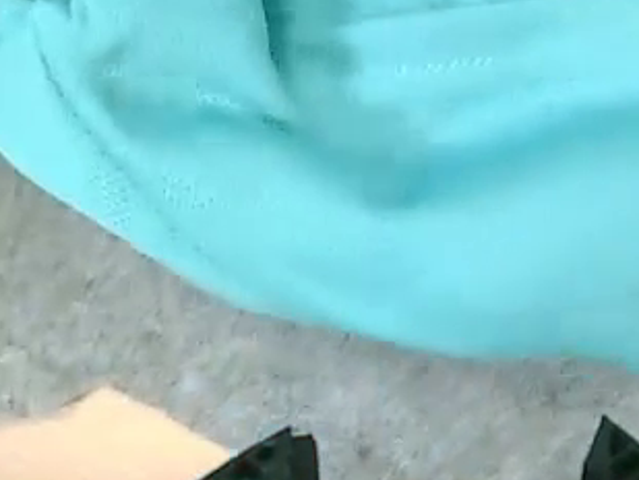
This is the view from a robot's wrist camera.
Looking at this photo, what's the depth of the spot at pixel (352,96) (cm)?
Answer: 20.3 cm.
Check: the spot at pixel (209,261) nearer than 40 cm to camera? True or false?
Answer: True.
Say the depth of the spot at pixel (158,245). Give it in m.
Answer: 0.212 m.
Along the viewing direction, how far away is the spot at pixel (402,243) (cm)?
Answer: 20.0 cm.
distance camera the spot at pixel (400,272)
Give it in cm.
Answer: 20.3 cm.
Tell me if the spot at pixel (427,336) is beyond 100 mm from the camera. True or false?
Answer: True.
